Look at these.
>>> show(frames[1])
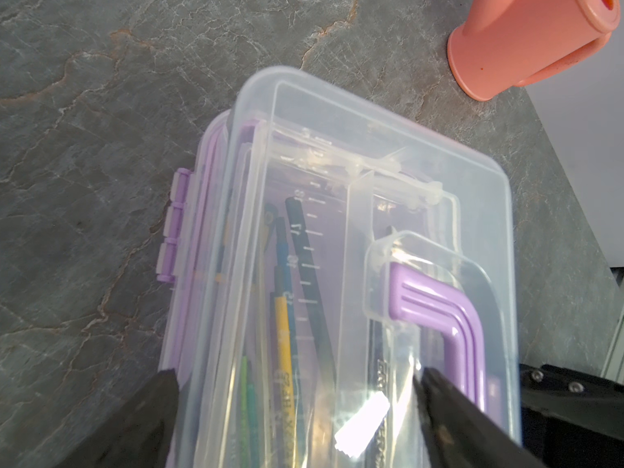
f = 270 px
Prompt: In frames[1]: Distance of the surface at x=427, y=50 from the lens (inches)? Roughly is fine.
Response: 13

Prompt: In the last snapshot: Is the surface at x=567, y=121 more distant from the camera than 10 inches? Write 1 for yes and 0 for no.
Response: 1

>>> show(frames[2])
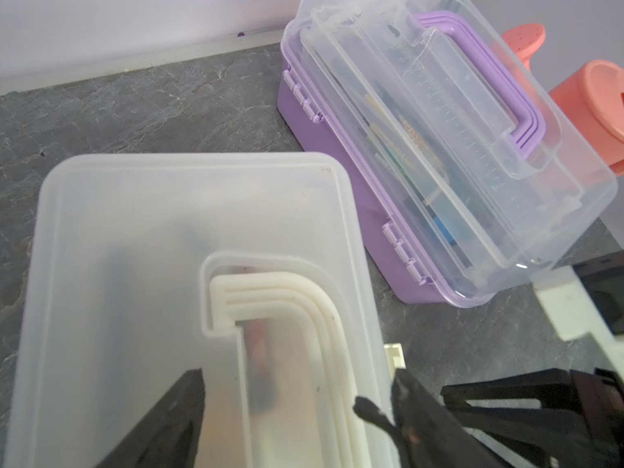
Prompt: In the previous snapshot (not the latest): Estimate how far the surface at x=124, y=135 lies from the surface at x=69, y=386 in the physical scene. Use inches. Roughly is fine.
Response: 6

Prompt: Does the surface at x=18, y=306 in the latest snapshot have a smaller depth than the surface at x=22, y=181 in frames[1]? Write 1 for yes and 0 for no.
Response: 0

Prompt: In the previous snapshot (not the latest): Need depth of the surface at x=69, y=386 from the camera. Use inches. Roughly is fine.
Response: 6

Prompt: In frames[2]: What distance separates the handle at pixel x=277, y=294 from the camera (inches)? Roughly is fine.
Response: 5

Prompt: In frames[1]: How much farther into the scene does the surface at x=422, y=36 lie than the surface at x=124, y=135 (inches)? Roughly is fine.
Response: 6

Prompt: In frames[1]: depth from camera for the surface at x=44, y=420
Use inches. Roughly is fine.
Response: 6

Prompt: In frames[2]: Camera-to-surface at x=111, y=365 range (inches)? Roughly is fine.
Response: 4

